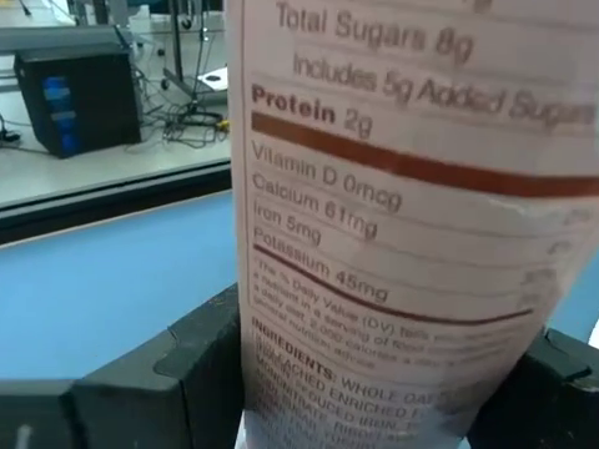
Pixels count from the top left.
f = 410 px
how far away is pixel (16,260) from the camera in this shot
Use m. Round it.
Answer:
0.26 metres
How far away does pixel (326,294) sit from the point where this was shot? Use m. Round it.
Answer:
0.06 metres
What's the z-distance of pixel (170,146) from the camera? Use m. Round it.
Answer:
2.31 metres
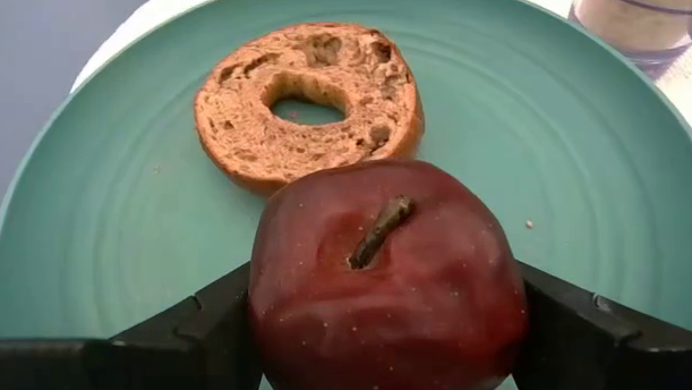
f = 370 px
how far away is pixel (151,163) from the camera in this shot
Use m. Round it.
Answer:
0.17 metres
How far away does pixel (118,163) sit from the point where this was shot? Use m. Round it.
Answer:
0.16 metres
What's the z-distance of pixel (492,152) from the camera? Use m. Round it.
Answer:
0.17 metres
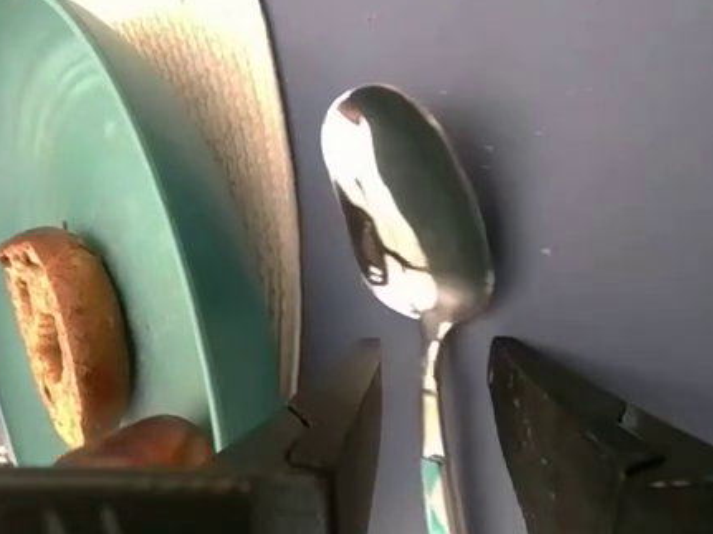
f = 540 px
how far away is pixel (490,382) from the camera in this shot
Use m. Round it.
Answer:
0.11 metres
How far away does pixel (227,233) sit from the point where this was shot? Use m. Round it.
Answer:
0.12 metres
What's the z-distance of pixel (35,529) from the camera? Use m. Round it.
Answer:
0.04 metres
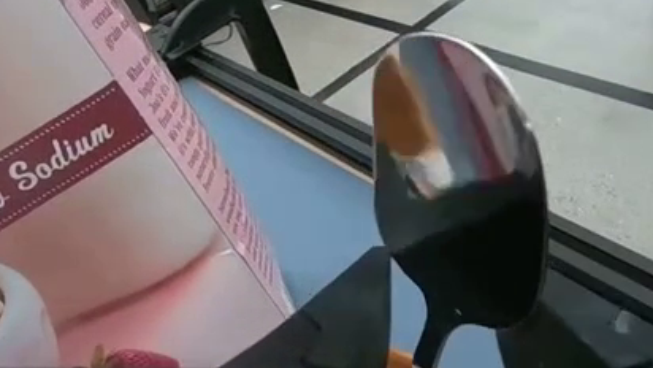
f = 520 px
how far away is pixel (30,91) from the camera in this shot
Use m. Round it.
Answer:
0.13 metres
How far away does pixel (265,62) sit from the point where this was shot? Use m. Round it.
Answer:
0.50 metres
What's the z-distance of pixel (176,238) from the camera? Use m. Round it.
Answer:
0.17 metres
